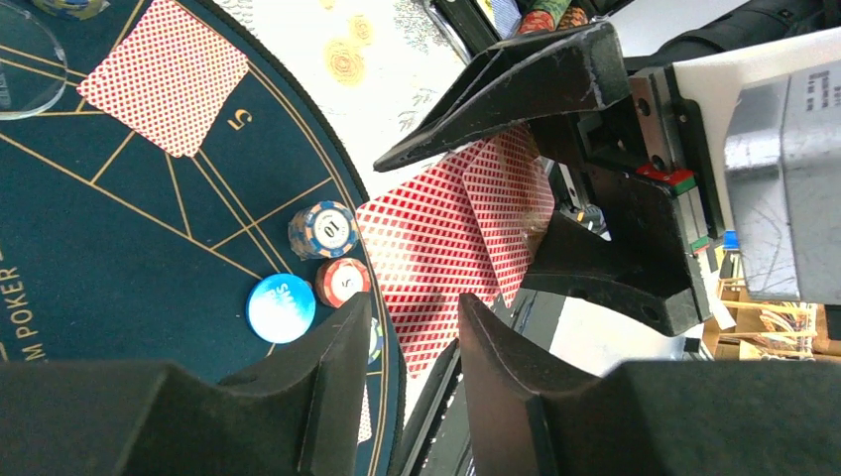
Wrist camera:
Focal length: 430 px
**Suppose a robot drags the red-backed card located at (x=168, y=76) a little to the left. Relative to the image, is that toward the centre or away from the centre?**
away from the centre

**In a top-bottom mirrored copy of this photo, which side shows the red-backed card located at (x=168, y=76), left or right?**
left

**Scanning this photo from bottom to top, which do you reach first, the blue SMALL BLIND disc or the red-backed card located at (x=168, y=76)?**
the blue SMALL BLIND disc

